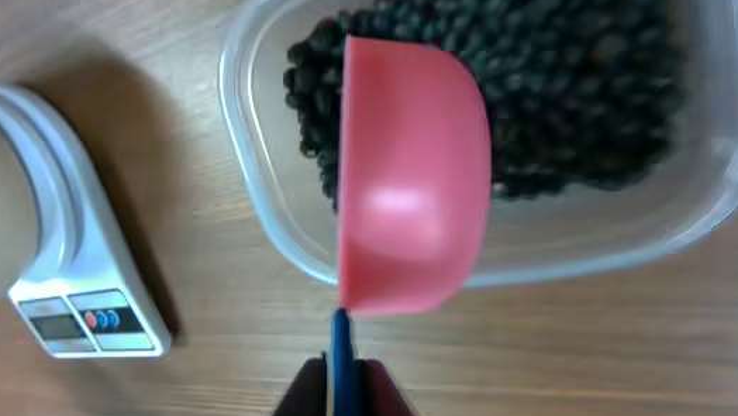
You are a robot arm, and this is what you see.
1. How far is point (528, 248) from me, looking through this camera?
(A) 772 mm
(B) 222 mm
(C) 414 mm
B
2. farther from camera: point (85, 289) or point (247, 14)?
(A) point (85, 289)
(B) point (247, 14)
A
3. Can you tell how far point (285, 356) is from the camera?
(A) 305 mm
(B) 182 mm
A
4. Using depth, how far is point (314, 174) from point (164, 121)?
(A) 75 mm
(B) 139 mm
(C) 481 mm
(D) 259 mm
B
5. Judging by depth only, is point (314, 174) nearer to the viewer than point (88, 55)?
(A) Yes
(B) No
A
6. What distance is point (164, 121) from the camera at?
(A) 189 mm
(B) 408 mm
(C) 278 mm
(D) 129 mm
C
